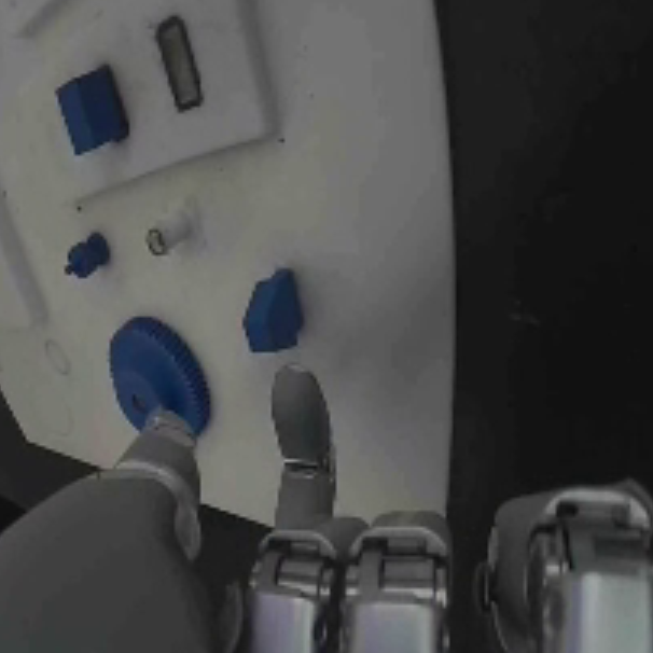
**Question:** Which object lies further away from the lens, the spot at 357,321 or the spot at 376,50?
**Answer:** The spot at 357,321

**Question:** Please tell me the depth of the spot at 308,4 as seen from the camera. (in centimetres)
**Answer:** About 11.7 cm

**Question:** What's the depth to the spot at 224,496? (in centimetres)
**Answer:** About 23.4 cm

**Question:** Does the spot at 538,454 sit beyond the 22 cm mark from the camera?
**Answer:** Nope

